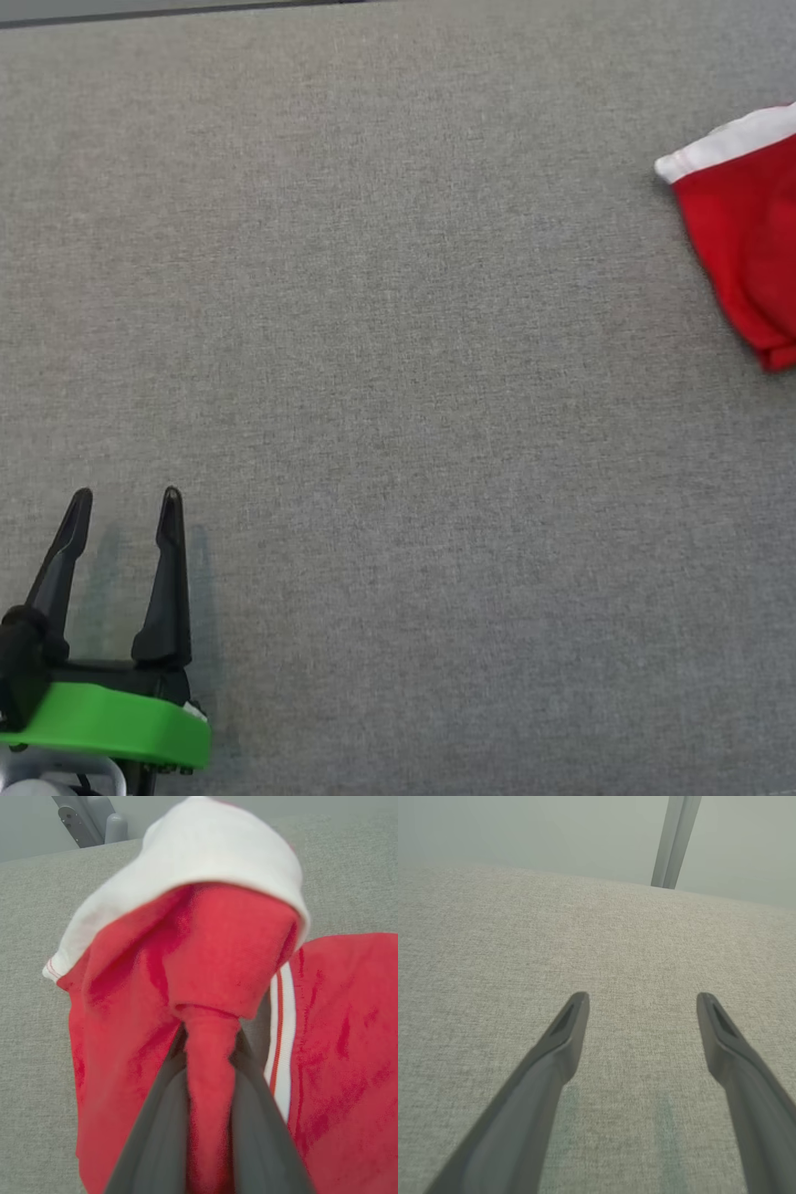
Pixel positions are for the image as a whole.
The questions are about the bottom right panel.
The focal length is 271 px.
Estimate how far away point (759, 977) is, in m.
0.23
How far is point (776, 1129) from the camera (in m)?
0.06
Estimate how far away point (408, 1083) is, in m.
0.12
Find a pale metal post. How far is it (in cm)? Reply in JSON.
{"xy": [675, 840], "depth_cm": 63.6}
